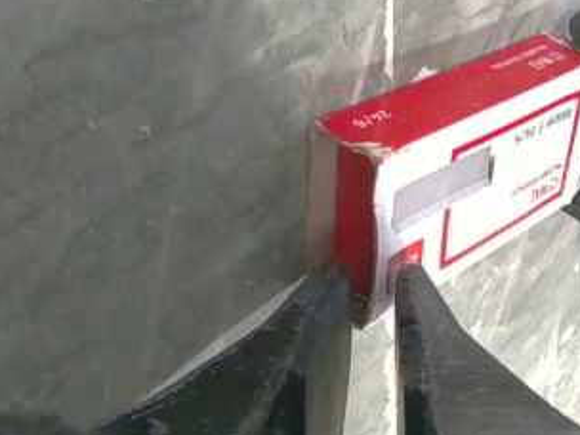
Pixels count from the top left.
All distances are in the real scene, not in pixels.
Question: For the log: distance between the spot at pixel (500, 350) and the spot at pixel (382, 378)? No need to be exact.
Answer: They're about 0.06 metres apart.

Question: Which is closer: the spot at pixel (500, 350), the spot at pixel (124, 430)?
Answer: I'd say the spot at pixel (124, 430).

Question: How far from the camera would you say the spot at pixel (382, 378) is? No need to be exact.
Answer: About 0.19 metres.

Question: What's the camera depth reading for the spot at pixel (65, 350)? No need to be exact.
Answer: Maybe 0.13 metres.

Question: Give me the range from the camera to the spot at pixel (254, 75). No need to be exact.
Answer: 0.13 metres or so.

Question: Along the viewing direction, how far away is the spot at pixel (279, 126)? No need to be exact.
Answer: The camera is 0.14 metres from the spot at pixel (279, 126).

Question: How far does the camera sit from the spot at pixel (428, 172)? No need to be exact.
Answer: Looks like 0.14 metres.

